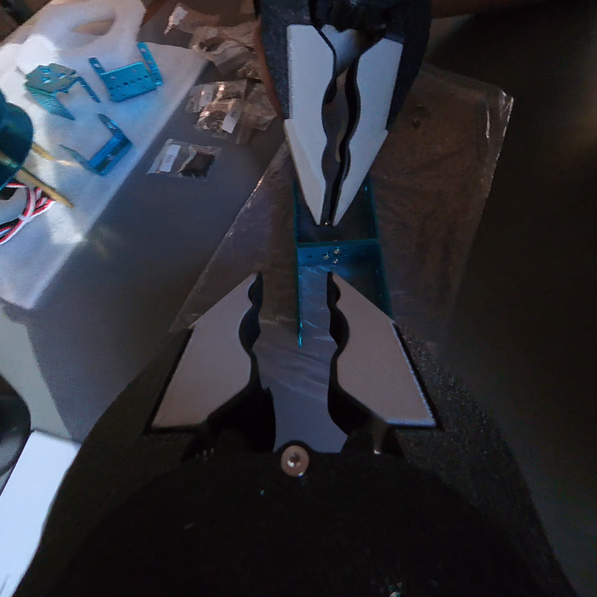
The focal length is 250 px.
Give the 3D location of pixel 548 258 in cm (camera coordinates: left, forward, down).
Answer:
(-17.3, 17.4, -2.7)

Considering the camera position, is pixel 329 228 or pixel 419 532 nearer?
pixel 419 532

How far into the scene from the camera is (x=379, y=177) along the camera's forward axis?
208 millimetres

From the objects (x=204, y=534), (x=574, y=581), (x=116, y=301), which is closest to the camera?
(x=204, y=534)

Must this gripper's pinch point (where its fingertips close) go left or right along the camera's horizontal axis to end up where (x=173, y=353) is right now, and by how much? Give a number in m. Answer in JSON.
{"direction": "left", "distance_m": 0.041}

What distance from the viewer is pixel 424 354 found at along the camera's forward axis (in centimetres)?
8.2

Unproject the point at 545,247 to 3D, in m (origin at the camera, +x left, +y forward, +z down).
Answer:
(-0.174, 0.176, -0.036)

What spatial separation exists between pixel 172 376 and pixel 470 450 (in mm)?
79

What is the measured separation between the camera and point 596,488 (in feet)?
0.433

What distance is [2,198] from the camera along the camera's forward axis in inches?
8.24

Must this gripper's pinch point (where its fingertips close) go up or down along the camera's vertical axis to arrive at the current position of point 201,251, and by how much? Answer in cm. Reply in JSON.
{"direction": "up", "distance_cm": 2.3}

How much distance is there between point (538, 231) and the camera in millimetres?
181

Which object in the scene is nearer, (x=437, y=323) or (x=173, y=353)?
(x=173, y=353)

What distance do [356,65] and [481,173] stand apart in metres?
0.133

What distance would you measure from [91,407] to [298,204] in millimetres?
203

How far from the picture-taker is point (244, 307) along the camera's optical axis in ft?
0.338

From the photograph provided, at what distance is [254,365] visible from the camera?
79 mm

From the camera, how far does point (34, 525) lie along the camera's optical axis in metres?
0.146

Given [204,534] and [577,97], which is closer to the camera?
[204,534]

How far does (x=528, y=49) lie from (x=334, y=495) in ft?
1.304

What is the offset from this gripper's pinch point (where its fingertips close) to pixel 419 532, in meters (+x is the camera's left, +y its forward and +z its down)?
(-0.020, -0.110, 0.054)

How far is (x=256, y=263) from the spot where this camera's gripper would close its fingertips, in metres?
0.052

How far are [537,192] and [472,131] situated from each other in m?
0.075

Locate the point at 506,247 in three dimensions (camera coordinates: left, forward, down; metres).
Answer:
(-0.148, 0.179, -0.036)

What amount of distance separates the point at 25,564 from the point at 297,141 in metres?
0.285

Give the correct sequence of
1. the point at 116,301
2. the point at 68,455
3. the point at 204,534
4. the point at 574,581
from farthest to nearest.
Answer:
the point at 116,301 > the point at 68,455 > the point at 574,581 > the point at 204,534

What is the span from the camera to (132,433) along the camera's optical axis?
60 millimetres
